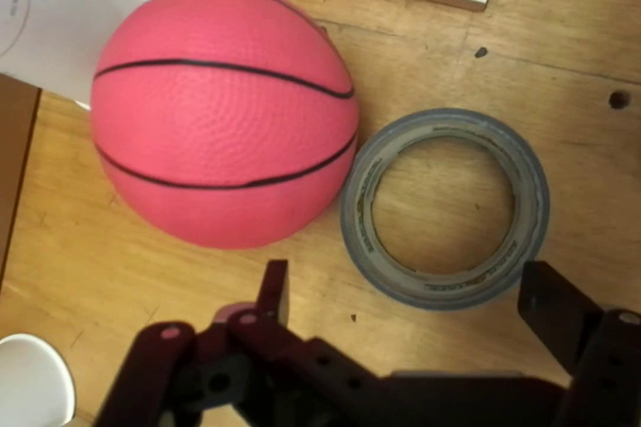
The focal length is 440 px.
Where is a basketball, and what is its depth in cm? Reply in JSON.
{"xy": [225, 110], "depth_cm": 15.6}
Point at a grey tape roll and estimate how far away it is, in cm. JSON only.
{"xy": [457, 291], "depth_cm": 22.5}
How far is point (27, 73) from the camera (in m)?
0.23
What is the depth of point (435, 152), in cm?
23.8
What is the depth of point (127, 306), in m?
0.30
